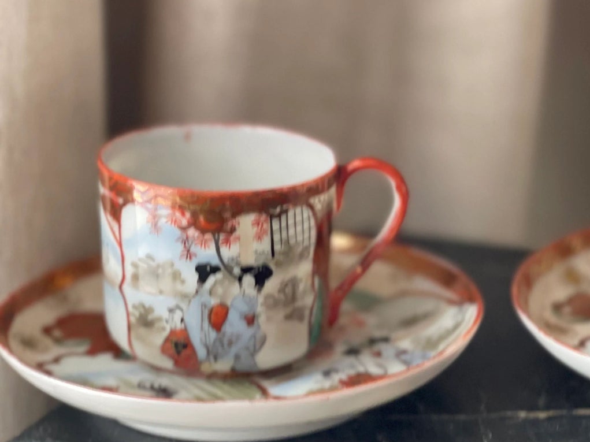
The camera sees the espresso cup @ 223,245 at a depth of 409 mm.
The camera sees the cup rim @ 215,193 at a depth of 404 mm.
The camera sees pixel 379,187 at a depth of 565 mm.
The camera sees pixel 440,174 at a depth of 555 mm.
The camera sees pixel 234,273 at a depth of 411 mm.
